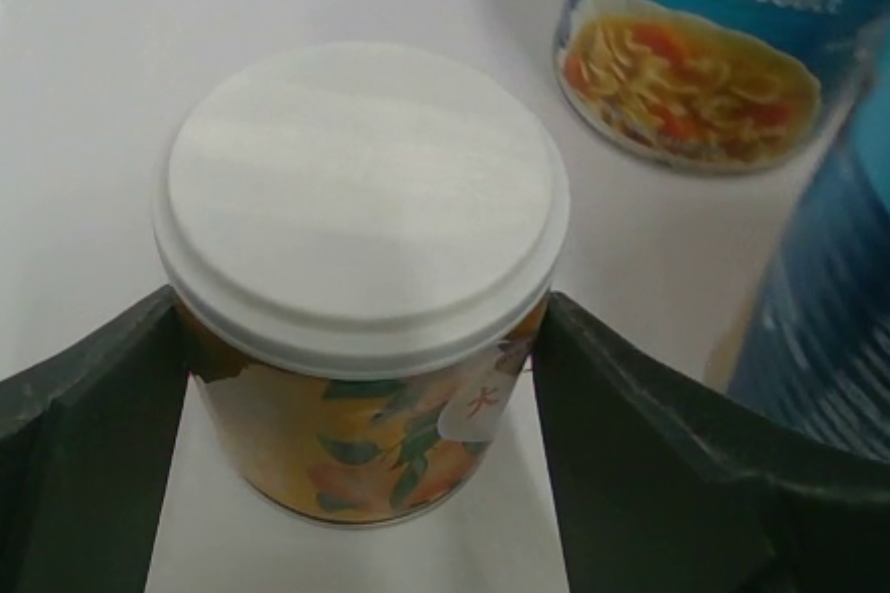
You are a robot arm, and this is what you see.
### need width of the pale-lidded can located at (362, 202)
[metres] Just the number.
0.062

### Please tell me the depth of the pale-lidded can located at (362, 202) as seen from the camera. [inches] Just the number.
4.6

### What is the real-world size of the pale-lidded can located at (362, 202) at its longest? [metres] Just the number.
0.090

